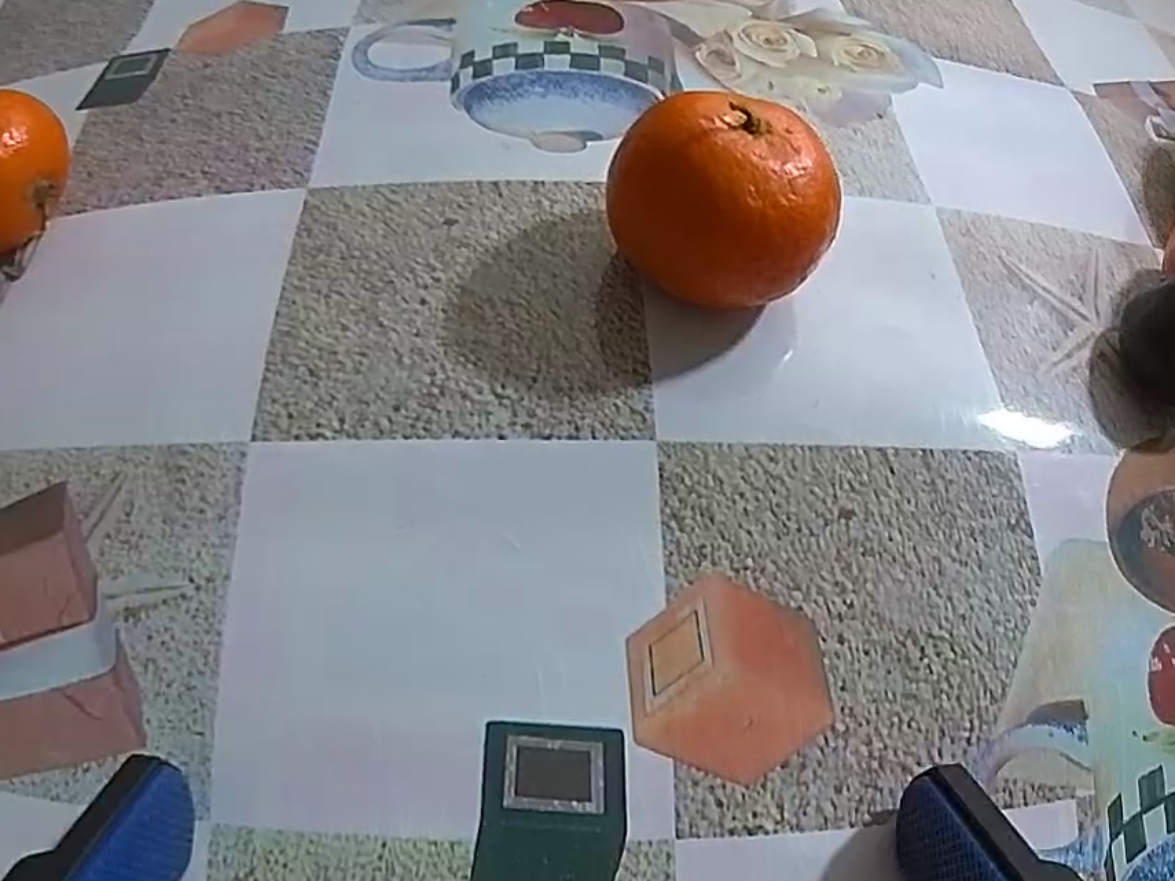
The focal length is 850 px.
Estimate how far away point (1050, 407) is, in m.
0.140
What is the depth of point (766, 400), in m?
0.139
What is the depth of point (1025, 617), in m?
0.123
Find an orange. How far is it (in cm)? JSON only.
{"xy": [724, 194], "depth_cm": 12.1}
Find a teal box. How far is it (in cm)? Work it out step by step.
Position in the image: (557, 801)
Opposite edges: (480, 807), (625, 817)
Apparent span = √((625 - 480)² + (817 - 807)²) = 145 px
True span ≈ 2.0 cm
Depth = focal length · true span / apparent span = 850 · 2.0 / 145 = 11.7 cm
